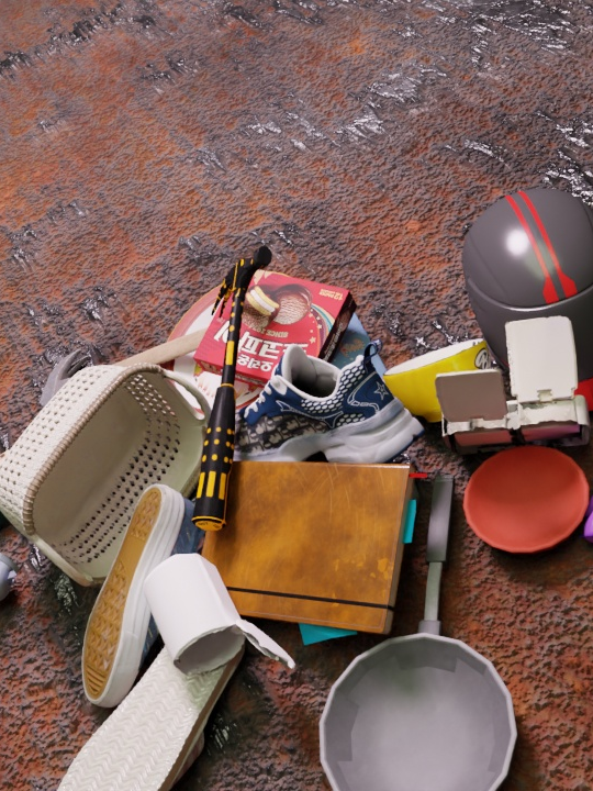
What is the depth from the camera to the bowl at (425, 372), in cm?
109.3
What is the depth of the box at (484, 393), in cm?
99.7
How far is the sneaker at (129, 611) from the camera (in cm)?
107.3
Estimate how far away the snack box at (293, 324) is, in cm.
119.3
